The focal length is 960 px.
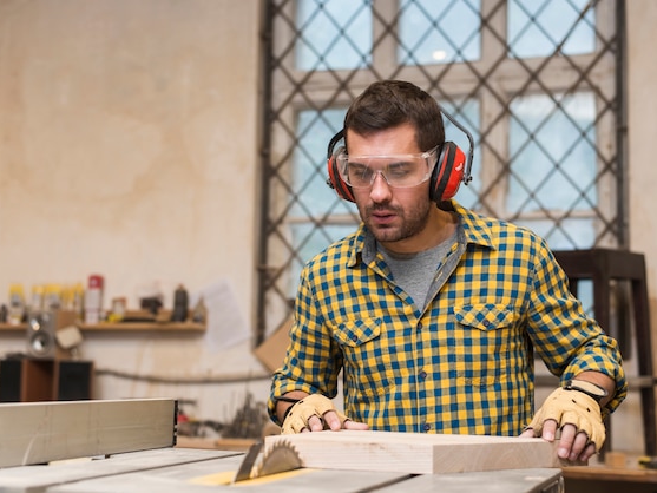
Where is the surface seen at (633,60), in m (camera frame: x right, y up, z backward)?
(1.31, 0.80, -4.12)

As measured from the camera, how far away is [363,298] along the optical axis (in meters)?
1.98

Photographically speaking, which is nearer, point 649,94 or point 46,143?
point 649,94

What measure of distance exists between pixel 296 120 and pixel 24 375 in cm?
176

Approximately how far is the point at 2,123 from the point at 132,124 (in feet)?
2.47

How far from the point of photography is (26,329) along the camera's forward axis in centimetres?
473

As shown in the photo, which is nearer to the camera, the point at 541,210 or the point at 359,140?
the point at 359,140

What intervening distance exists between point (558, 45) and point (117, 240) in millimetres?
2285

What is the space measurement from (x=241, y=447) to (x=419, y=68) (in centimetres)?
188

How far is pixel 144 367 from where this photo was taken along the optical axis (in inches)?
183

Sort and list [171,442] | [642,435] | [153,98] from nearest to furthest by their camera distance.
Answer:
[171,442], [642,435], [153,98]

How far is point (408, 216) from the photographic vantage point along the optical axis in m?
1.87

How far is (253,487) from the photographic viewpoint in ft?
3.56

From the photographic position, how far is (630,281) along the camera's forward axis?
3.92 m

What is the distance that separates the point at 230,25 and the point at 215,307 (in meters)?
1.37

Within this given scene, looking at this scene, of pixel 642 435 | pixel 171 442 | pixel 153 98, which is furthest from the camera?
pixel 153 98

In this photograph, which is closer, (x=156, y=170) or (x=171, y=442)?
(x=171, y=442)

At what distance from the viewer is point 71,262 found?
4782 mm

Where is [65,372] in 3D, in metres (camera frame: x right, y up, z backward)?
(-1.23, -0.59, -4.48)

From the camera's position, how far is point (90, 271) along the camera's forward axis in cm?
475

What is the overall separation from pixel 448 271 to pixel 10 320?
3355mm

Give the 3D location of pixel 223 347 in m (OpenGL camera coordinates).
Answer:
(-0.50, -0.48, -4.51)

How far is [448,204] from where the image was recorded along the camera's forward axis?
2035 millimetres
